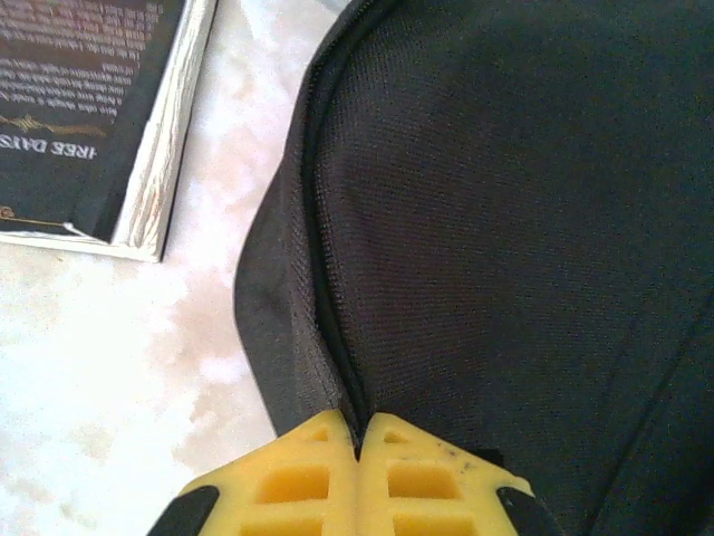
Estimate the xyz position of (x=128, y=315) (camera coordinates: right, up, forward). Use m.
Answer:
(-0.115, -0.021, 0.219)

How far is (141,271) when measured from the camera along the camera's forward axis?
0.740 ft

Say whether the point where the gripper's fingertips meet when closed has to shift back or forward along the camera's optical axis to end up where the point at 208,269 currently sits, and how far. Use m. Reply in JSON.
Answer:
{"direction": "forward", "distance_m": 0.140}

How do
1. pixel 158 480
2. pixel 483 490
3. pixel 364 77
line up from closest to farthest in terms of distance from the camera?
pixel 483 490 → pixel 364 77 → pixel 158 480

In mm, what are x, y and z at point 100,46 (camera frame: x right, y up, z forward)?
(-137, 121, 232)

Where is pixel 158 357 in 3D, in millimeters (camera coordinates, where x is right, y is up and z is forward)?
(-99, -42, 218)

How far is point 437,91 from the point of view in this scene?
12.8cm

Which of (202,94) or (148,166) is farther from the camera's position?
(202,94)

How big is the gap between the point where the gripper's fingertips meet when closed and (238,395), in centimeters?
14.5

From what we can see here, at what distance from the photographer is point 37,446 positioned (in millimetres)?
198

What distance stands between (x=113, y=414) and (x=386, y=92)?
0.192 m

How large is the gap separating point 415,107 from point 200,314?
157mm

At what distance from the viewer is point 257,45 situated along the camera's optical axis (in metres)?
0.272

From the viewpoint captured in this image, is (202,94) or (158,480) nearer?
(158,480)

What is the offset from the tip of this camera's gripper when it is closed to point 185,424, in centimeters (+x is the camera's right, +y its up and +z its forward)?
(-8.5, -3.9, 12.0)

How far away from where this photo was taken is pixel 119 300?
0.722 feet

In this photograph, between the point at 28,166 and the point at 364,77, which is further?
the point at 28,166

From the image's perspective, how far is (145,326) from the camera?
0.721ft

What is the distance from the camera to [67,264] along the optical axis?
218 mm

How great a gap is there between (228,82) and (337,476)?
0.254m

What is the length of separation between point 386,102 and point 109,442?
197 millimetres

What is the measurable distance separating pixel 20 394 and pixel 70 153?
117 mm

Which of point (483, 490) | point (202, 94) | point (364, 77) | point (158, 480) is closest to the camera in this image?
point (483, 490)

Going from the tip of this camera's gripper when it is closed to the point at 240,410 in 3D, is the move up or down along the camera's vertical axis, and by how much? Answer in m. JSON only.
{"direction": "down", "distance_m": 0.034}

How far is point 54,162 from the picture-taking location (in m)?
0.213

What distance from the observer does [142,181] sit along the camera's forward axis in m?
0.216

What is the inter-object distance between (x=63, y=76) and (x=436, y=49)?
0.204 m
